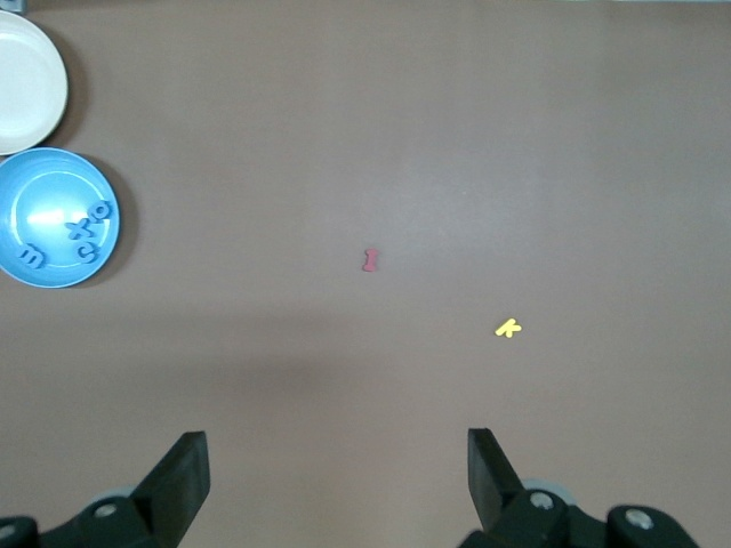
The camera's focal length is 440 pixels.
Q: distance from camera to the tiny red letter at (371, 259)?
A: about 64.9 cm
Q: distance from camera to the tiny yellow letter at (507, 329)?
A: about 65.2 cm
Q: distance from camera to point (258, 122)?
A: about 63.5 cm
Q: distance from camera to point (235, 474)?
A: about 67.0 cm
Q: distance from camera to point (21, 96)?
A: about 63.3 cm
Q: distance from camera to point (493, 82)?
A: about 62.7 cm
